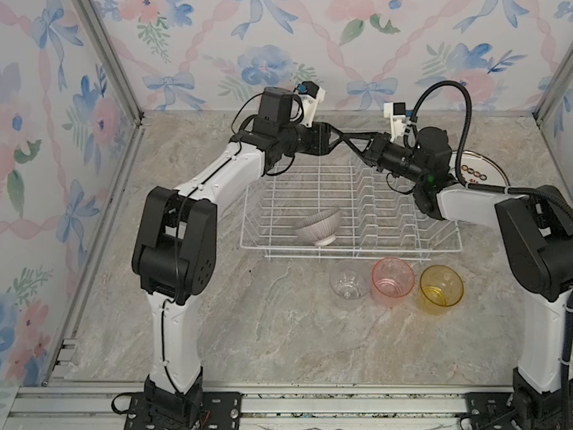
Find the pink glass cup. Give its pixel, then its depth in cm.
(392, 283), 90.6 cm
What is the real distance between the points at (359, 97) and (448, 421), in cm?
80.5
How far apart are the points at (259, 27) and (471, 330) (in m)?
0.832
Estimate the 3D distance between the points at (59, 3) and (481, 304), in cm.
110.5
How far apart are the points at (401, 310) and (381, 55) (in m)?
0.631
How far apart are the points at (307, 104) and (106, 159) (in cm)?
60.9
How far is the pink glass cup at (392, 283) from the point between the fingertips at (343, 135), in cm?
33.2
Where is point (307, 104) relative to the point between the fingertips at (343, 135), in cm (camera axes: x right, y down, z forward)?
-7.8, -6.0, -5.3
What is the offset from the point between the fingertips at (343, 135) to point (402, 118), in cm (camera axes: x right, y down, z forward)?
12.0, -3.4, -3.4
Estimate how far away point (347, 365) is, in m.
0.811
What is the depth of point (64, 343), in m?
0.851
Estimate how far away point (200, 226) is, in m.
0.530
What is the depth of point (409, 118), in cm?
88.3
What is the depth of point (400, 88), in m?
1.202
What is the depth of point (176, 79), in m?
1.175
